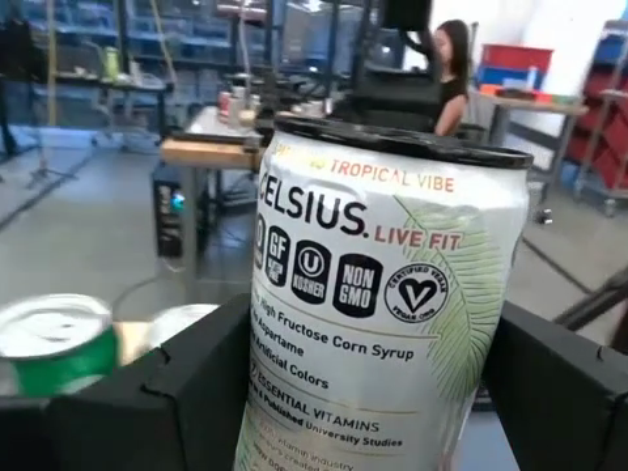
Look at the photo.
Which has the larger depth value, the surface at 365,402 or the surface at 21,255?
(A) the surface at 365,402
(B) the surface at 21,255
B
If I'm looking through this camera, how far away is the surface at 13,287?
(A) 2950 mm
(B) 2006 mm
(C) 927 mm
(D) 1364 mm
B
Which lies at the greater depth: the surface at 550,313 or the surface at 353,226?
(A) the surface at 353,226
(B) the surface at 550,313
B
Give me the range from the camera to the surface at 401,327.
(A) 142 mm
(B) 270 mm
(C) 75 mm
C
Please give distance of the surface at 401,327 from the surface at 13,287.
(A) 388 mm
(B) 1311 mm
(C) 2410 mm
(D) 714 mm
C
If I'm looking through this camera, how far away is the surface at 517,310?
(A) 136 mm
(B) 91 mm
B
